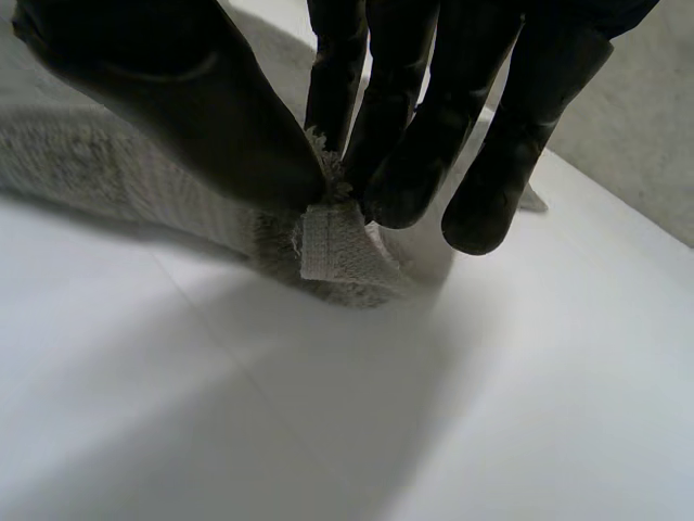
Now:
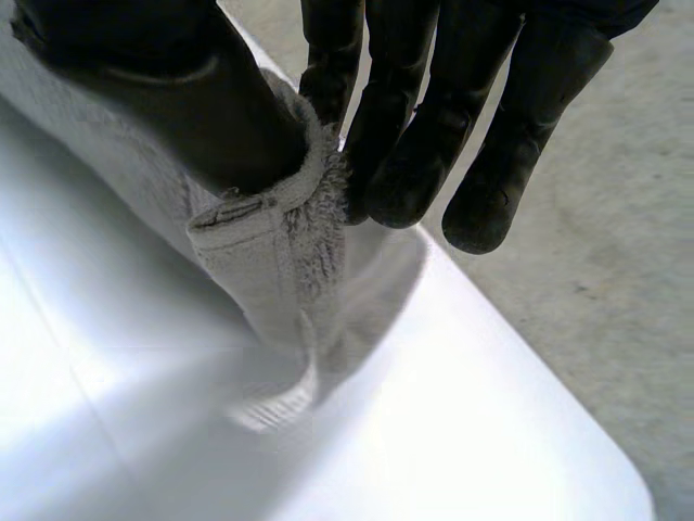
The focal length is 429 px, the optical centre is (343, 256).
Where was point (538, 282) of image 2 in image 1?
[656, 143]
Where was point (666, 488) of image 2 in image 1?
out of view
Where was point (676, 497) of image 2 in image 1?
out of view
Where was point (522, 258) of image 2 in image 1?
[630, 119]
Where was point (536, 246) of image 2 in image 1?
[648, 98]
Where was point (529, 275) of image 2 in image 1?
[643, 136]
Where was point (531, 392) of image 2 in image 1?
[673, 263]
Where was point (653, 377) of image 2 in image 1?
out of view
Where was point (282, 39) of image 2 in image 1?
out of view
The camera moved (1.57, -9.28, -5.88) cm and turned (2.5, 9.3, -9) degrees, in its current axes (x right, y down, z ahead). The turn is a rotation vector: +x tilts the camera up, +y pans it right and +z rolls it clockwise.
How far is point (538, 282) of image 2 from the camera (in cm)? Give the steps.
Match in image 1: (656, 143)
Lens distortion: small
Corrected for the turn = (656, 143) rotated by (-2.5, -9.3, 9) degrees = (569, 212)
Parallax in y = 212 - 282 = -70 px
Pixels from centre = 212 - 256 = -44 px
Depth = (focal length * move down - pixels from centre * move ahead) / parallax = (429 * (-9.28) - (-44) * (-5.88)) / (-70) = (-3981.12 - 258.72) / (-70) = -4239.84 / (-70) = 60.6 cm
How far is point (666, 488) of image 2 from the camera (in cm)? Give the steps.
Match in image 1: out of view, so can't triangulate
Estimated depth ≈ 55.1 cm
